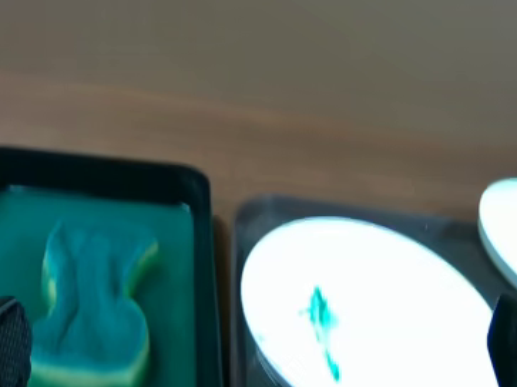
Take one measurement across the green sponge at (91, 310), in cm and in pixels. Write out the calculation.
Real size ≈ 5.3 cm
Endpoints: (49, 307), (143, 315)
Size in the image = √((143 - 49)² + (315 - 307)²) = 94 px
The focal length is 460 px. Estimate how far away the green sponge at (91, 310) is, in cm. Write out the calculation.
Depth = focal length × real size / size in the image = 460 × 5.3 / 94 = 25.9 cm
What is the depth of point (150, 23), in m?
0.553
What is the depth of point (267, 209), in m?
0.426
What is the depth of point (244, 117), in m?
0.605
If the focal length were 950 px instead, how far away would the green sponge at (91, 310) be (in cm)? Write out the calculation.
Depth = focal length × real size / size in the image = 950 × 5.3 / 94 = 53.6 cm
